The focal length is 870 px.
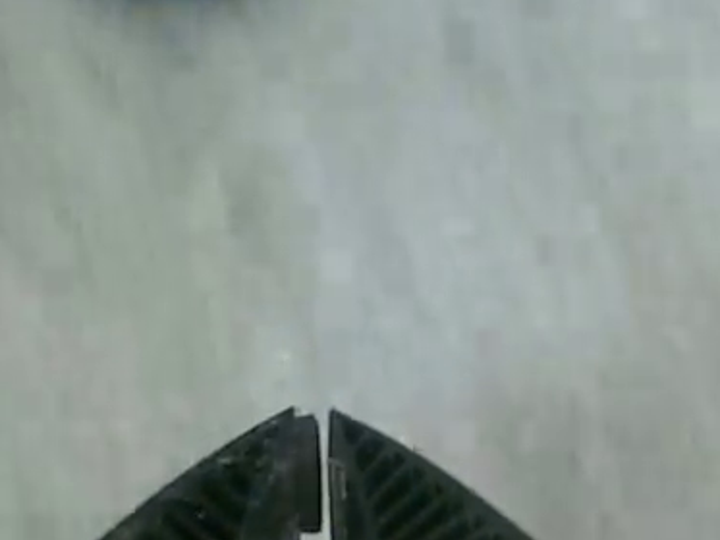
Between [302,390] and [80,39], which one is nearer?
[80,39]

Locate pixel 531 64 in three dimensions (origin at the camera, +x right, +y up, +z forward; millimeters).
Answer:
(36, 43, 185)

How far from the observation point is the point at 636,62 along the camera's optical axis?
0.618 feet

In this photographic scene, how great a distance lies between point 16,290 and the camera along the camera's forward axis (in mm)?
183

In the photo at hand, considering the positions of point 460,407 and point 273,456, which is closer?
point 273,456

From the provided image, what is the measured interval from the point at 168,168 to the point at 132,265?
22 millimetres

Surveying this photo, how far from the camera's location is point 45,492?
7.74 inches

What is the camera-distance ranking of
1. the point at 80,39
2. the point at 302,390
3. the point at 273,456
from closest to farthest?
the point at 273,456 < the point at 80,39 < the point at 302,390

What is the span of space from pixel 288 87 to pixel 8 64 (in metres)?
0.053

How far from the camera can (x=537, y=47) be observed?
0.605ft

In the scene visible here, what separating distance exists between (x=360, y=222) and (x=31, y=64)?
0.234ft

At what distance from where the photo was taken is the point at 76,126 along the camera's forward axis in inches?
6.91

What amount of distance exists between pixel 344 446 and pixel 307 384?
75 millimetres

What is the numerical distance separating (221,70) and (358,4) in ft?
0.098

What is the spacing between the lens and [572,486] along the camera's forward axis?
217 mm

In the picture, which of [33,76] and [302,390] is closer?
[33,76]

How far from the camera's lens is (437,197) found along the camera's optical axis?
0.190 metres

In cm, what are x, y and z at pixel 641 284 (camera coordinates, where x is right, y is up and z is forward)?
(6.6, -0.3, 20.4)

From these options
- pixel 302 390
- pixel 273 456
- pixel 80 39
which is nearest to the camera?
pixel 273 456

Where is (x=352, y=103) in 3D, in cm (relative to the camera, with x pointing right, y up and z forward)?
(-0.2, 3.4, 18.2)

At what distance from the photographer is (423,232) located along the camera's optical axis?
19.2cm

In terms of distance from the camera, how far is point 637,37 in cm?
18.7

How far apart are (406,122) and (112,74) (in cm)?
5.9
